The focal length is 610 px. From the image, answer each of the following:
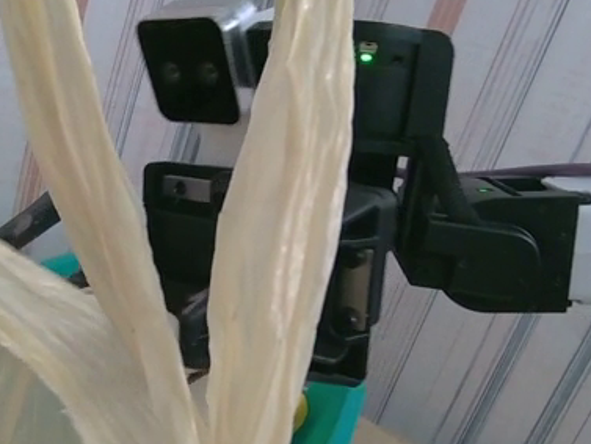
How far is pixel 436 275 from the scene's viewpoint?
30.3 centimetres

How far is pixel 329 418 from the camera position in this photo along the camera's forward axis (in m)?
0.579

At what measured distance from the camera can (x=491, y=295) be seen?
0.986 feet

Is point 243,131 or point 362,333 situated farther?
point 243,131

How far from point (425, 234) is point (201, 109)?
0.404ft

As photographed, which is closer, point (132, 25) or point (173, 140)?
point (132, 25)

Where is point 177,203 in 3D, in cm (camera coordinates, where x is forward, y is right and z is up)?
(24.4, -4.8, 0.8)

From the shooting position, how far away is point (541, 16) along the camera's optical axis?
744mm

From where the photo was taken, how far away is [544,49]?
2.444ft

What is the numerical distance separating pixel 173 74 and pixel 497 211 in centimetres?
16.7

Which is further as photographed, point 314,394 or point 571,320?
point 571,320

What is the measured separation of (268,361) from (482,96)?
742mm

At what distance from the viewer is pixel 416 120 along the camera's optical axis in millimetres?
290

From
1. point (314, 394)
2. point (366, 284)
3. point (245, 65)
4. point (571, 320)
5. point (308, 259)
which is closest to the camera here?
point (308, 259)

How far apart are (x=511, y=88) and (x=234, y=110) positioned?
1.988 feet

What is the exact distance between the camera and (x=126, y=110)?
28.30 inches

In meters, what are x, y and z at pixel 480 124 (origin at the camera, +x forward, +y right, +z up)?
(0.772, 0.217, 0.114)

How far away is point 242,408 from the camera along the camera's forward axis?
7.7 centimetres

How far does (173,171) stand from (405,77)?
0.375ft

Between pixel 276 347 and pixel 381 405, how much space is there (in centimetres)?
79.6

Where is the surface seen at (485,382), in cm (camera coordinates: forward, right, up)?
(78.9, 23.4, -20.1)

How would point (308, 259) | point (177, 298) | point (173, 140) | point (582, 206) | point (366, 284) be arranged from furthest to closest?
1. point (173, 140)
2. point (582, 206)
3. point (177, 298)
4. point (366, 284)
5. point (308, 259)

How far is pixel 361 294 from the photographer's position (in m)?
0.204
